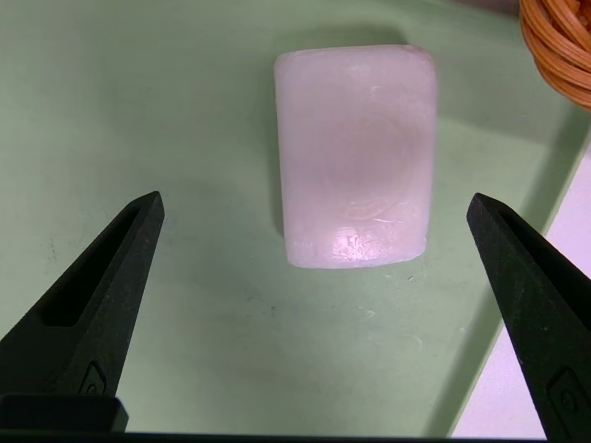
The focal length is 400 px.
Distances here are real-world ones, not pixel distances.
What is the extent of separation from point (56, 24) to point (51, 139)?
4.7cm

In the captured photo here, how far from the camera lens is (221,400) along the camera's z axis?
0.219 metres

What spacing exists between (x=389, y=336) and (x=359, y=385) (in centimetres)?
3.4

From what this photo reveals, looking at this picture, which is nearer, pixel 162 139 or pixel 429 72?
pixel 429 72

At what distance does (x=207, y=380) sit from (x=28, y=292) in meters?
0.102

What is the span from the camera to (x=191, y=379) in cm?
21.4

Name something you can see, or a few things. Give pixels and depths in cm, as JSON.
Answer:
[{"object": "white soap block", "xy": [354, 153], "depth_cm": 15.2}]

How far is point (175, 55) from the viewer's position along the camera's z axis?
0.537ft

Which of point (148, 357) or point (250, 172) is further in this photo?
point (148, 357)

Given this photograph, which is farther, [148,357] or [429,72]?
[148,357]

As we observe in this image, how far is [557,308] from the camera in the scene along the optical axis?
0.079 m

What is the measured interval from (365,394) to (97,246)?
0.179 m

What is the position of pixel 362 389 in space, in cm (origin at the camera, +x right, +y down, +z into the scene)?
(3.6, 9.2, 22.0)

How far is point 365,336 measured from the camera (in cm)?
20.9

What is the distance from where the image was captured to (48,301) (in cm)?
7.6

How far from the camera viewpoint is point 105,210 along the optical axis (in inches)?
7.20

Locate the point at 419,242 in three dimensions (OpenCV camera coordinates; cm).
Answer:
(5.1, 0.9, 16.6)

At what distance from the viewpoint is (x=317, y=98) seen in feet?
0.474
